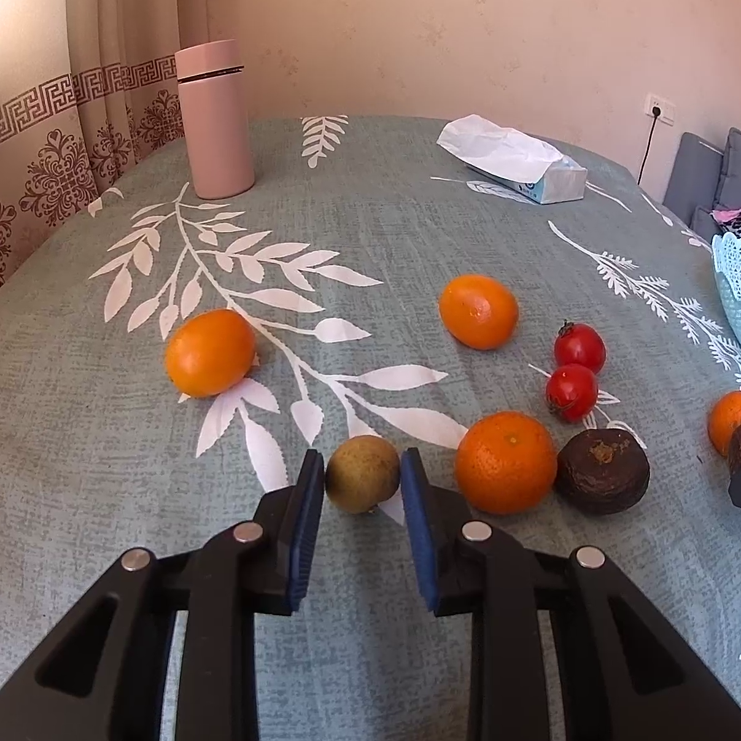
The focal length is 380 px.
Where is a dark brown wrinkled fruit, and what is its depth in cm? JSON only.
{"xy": [601, 471], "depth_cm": 12.1}
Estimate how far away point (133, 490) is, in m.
0.13
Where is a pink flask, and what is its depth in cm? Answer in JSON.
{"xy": [216, 118], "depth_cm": 27.6}
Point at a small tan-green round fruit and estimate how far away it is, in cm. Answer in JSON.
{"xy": [362, 474], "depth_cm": 11.9}
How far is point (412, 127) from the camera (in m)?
0.45
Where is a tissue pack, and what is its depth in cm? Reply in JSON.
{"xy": [513, 158], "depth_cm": 31.8}
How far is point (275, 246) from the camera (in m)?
0.26
